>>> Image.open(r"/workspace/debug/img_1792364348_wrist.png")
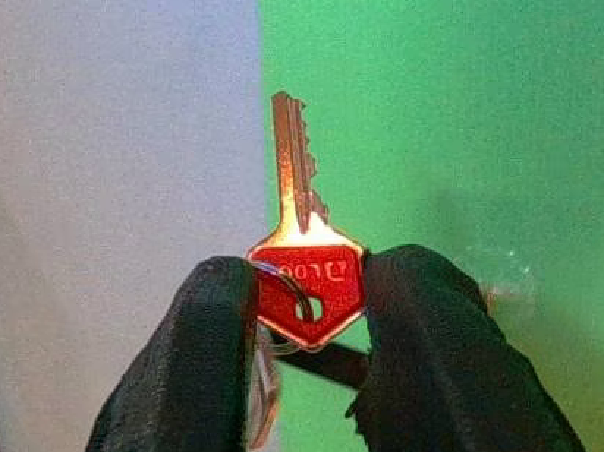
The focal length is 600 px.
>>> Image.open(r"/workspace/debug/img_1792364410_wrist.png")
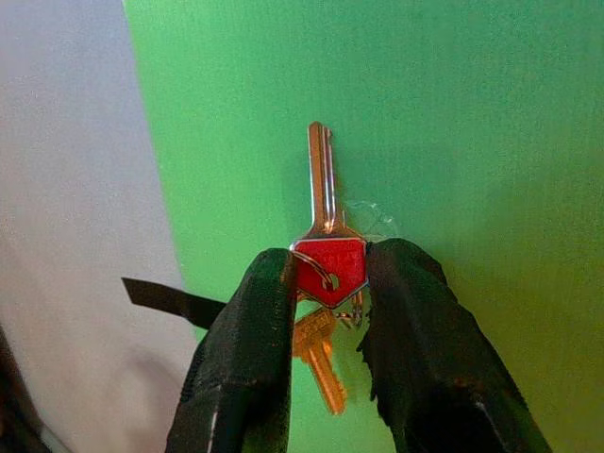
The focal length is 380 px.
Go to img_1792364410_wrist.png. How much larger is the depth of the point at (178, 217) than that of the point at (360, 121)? 0.060 m
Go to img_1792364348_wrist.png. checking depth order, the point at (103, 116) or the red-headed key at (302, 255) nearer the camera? the red-headed key at (302, 255)
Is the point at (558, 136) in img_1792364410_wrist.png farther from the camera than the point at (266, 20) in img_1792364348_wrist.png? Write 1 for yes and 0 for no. 0
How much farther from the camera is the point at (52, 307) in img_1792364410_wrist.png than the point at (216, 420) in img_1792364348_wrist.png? 0.238 m
